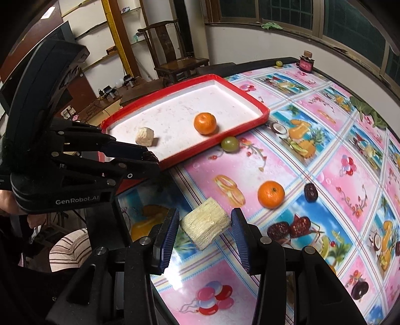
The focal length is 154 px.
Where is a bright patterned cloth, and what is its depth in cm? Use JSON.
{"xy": [325, 155], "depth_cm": 20.6}
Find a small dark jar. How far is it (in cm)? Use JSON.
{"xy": [306, 63], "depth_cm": 37.3}
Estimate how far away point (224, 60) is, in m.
1.619
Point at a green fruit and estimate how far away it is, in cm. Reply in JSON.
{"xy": [278, 63], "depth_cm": 41.5}
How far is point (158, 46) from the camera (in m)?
1.182
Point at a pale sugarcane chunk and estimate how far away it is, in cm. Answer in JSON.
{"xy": [205, 226], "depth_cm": 10.8}
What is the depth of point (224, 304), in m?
0.122
